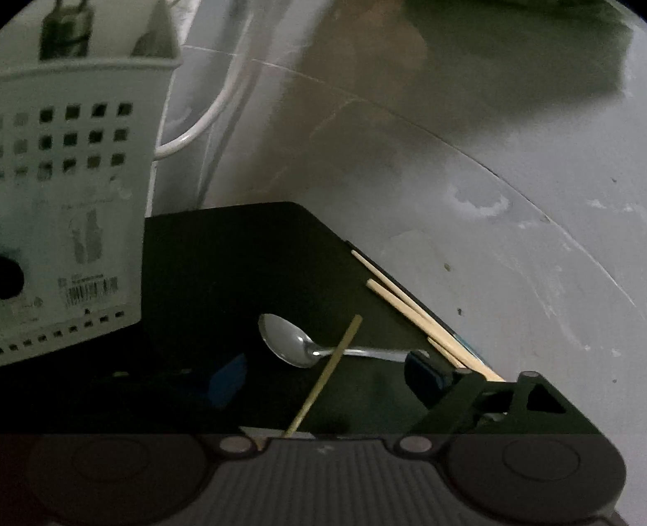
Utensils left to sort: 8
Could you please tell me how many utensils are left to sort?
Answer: 8 utensils
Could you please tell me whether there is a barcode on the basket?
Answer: Yes, there is.
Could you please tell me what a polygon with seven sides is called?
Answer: A polygon with seven sides is called a heptagon.
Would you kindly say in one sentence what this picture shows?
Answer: It shows a spoon and some wooden sticks on a dark surface beside a white plastic basket, seen from above a dark gripper.
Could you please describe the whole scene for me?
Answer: A metal spoon and several thin wooden sticks that look like chopsticks lie on a dark surface, with one stick crossing over the spoon's handle. A white plastic basket with square holes stands on the left, and a grey tiled surface is behind. The dark gripper is visible along the bottom of the view.
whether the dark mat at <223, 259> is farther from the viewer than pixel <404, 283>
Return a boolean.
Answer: False
